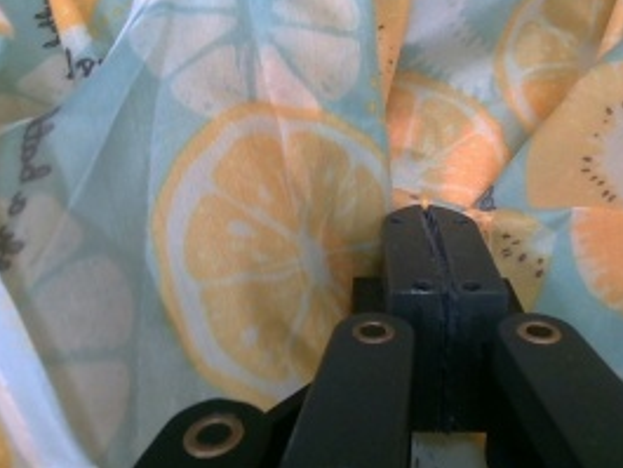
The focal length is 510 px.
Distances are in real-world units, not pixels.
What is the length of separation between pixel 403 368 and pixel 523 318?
0.070ft

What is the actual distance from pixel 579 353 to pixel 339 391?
0.103 ft

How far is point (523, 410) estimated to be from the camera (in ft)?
0.19

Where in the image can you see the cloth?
[259,217]

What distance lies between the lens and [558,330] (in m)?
0.07

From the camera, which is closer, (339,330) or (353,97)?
(339,330)

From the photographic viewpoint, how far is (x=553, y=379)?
58 mm

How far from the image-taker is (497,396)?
7.0 centimetres

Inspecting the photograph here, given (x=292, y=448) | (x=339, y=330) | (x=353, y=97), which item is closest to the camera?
(x=292, y=448)

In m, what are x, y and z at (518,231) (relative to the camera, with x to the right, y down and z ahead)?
(0.047, 0.000, 0.111)

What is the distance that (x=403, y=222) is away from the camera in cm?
10.9

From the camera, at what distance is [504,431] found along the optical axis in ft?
0.22

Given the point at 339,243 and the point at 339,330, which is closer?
the point at 339,330

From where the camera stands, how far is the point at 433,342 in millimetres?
81

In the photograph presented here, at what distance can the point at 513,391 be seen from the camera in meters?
0.06

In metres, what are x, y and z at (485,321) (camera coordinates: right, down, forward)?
(0.028, 0.014, 0.078)

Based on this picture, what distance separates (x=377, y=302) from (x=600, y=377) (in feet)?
0.14

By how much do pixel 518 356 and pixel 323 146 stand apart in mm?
83
